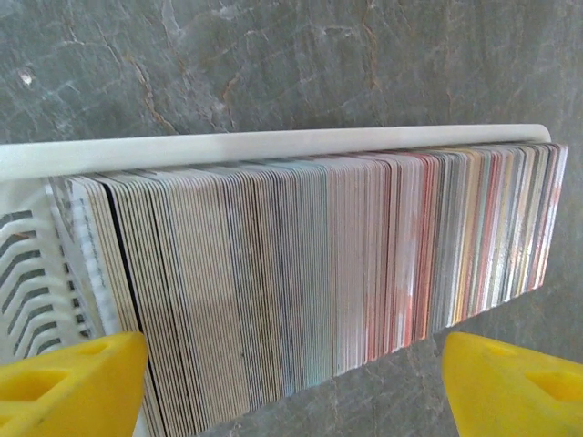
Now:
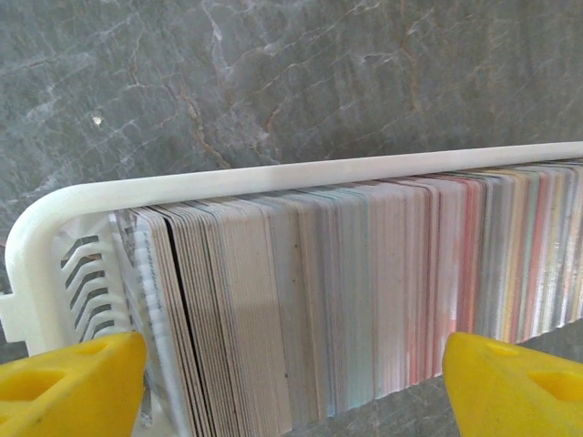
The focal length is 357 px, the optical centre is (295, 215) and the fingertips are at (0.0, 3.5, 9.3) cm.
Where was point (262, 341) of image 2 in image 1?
[216, 319]
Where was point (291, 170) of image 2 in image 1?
[246, 139]
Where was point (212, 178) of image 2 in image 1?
[160, 144]
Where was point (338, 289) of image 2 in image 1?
[296, 264]
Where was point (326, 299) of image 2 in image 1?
[284, 274]
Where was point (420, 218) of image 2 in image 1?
[380, 192]
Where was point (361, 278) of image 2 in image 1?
[320, 253]
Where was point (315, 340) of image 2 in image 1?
[272, 317]
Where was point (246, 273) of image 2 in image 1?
[198, 247]
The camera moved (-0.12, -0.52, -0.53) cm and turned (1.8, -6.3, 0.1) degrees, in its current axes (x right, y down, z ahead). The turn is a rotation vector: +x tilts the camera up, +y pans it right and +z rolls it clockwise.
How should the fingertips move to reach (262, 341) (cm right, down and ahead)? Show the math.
In image 1: (216, 319)
Lens distortion: small
With the camera's turn undone = (216, 319) rotated by (-1.8, 6.3, -0.1) degrees = (256, 329)
Disparity in y = 329 − 341 = -12 px
Pixels from centre = 329 − 215 = 114 px
Depth = (focal length × move down − pixels from centre × move ahead) / disparity = (357 × (-0.52) − 114 × (-0.53)) / (-12) = (-185.64 − (-60.42)) / (-12) = -125.22 / (-12) = 10.4 cm
Right of the camera = (x − centre x) × depth / focal length = (262 − 295) × 10.4 / 357 = -1.0 cm
Down from the camera = (y − centre y) × depth / focal length = (341 − 215) × 10.4 / 357 = 3.7 cm
From the fingertips = (right, down, depth) − fingertips = (-1.0, 3.7, 10.4) − (0.0, 3.5, 9.3) = (-1.0, 0.2, 1.1) cm
Would closing now pinch that exact spot? maybe
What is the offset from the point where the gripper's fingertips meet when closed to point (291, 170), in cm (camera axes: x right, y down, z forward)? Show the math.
In image 1: (246, 139)
Lens distortion: small
With the camera's turn undone = (246, 139) rotated by (-1.8, 6.3, -0.1) degrees = (286, 151)
Disparity in y = 151 − 170 = -19 px
Pixels from centre = 151 − 215 = -64 px
Depth = (focal length × move down − pixels from centre × move ahead) / disparity = (357 × (-0.52) − (-64) × (-0.53)) / (-19) = (-185.64 − 33.92) / (-19) = -219.56 / (-19) = 11.6 cm
Right of the camera = (x − centre x) × depth / focal length = (291 − 295) × 11.6 / 357 = -0.1 cm
Down from the camera = (y − centre y) × depth / focal length = (170 − 215) × 11.6 / 357 = -1.5 cm
From the fingertips = (right, down, depth) − fingertips = (-0.1, -1.5, 11.6) − (0.0, 3.5, 9.3) = (-0.1, -5.0, 2.3) cm
Would closing now pinch that exact spot? no
